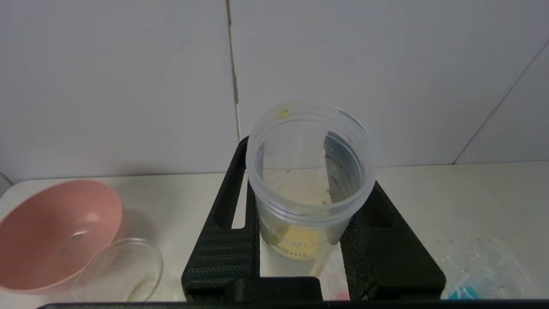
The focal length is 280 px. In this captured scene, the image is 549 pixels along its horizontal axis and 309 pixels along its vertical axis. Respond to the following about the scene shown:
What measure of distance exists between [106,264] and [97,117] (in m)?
0.20

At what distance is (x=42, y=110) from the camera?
1.222 ft

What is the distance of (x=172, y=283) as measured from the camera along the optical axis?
0.37m

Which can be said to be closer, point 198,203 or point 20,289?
point 20,289

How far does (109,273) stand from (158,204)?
122 millimetres

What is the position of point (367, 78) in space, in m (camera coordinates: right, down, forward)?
(0.128, -0.099, 0.369)

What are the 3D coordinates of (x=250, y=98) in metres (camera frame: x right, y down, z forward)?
(-0.030, -0.074, 0.382)

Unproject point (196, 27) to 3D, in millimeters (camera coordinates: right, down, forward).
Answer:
(-84, -139, 308)

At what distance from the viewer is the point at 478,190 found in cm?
48.4

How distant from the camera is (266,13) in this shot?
301 millimetres

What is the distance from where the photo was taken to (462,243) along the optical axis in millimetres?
416

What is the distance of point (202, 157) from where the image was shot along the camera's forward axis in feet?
1.52

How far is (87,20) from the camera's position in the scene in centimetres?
29.5

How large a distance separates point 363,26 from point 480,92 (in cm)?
21.8

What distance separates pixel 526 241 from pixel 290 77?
1.439 ft

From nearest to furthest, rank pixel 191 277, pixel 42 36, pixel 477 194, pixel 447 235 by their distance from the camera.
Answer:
pixel 191 277 → pixel 42 36 → pixel 447 235 → pixel 477 194

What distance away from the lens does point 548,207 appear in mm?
463

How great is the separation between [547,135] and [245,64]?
531mm

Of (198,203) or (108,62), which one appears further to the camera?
(198,203)

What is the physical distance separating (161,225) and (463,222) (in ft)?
1.58

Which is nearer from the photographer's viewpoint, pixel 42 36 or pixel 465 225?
pixel 42 36

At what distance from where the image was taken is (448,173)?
1.667ft

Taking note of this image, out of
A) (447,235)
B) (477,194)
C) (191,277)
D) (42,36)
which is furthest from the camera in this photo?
(477,194)
